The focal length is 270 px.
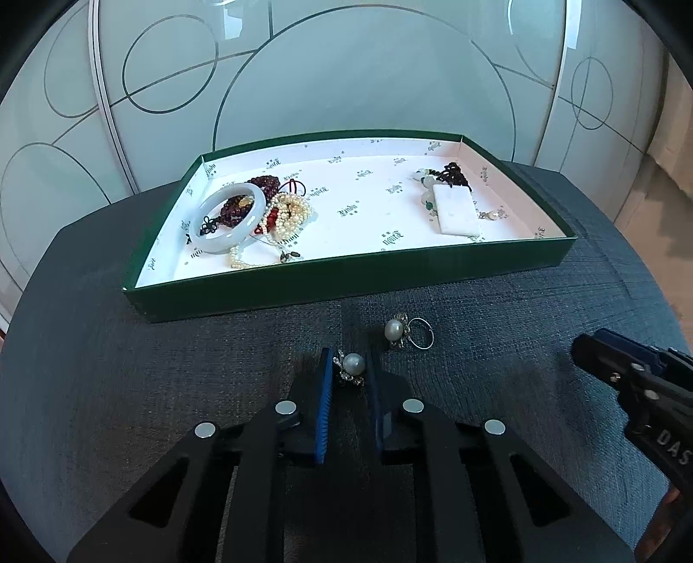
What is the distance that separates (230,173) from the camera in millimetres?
271

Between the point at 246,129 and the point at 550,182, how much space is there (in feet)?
1.501

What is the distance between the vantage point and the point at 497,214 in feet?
0.727

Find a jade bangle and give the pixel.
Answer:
[230,217]

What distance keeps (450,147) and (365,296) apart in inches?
10.27

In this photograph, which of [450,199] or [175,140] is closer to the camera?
[450,199]

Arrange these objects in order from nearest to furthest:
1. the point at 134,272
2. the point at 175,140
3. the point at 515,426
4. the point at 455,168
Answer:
the point at 515,426 < the point at 134,272 < the point at 455,168 < the point at 175,140

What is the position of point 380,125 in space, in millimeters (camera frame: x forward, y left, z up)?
(321, -44, 231)

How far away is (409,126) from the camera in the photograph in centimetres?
32.6

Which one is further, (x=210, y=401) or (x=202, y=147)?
(x=202, y=147)

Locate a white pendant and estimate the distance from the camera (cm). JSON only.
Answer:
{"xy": [457, 210], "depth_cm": 20.3}

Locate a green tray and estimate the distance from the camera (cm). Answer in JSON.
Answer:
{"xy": [355, 277], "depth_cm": 14.6}

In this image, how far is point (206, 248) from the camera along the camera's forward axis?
0.583 feet

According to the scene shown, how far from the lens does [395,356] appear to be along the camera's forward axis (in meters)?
0.136

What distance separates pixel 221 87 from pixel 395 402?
0.379 meters

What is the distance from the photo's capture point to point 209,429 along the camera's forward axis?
6.4 centimetres

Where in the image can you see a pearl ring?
(352, 367)

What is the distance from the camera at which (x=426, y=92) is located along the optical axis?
28.5 cm

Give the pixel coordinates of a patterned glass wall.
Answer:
[347, 78]

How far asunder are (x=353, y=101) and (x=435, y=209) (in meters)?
0.208

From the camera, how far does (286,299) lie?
151 millimetres

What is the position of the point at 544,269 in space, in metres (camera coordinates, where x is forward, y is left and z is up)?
(0.179, -0.165, 0.017)
